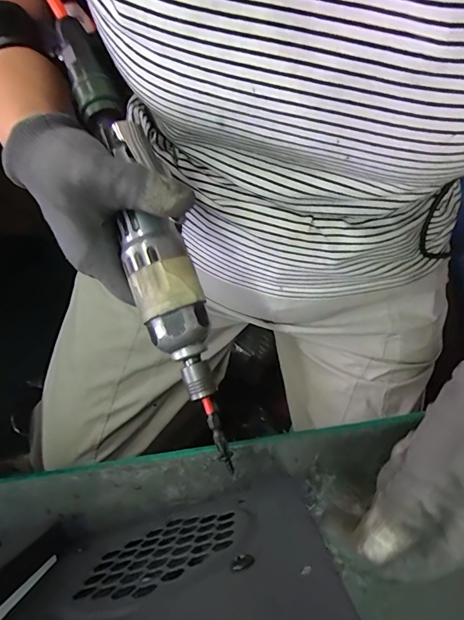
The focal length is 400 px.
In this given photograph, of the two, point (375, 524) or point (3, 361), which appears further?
point (3, 361)

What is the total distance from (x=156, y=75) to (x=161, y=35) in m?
0.025

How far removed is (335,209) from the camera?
30.0 cm

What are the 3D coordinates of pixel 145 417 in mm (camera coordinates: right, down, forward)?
(-103, 128, 494)

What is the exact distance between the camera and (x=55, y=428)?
0.467 m

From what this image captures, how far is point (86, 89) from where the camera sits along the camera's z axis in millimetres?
261

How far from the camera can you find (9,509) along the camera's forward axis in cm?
28.9

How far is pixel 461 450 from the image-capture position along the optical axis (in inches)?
7.75

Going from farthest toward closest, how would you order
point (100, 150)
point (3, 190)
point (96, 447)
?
point (3, 190) > point (96, 447) > point (100, 150)

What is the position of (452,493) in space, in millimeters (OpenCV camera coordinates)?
(104, 86, 195)

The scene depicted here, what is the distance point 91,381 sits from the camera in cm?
45.8

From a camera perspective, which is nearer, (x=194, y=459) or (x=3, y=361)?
(x=194, y=459)

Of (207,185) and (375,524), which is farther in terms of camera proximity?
(207,185)

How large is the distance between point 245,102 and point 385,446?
0.241 meters

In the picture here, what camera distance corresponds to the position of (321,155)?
23.4 cm

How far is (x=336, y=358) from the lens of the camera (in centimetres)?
45.3

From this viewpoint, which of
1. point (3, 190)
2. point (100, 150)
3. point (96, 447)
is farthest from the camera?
point (3, 190)

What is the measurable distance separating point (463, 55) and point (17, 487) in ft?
1.194

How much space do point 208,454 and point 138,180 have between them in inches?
7.41

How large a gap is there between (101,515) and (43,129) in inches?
10.02

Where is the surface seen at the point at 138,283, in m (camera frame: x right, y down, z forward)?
(-0.056, -0.016, 0.243)

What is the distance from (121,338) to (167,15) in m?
0.327

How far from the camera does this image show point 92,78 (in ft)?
0.852
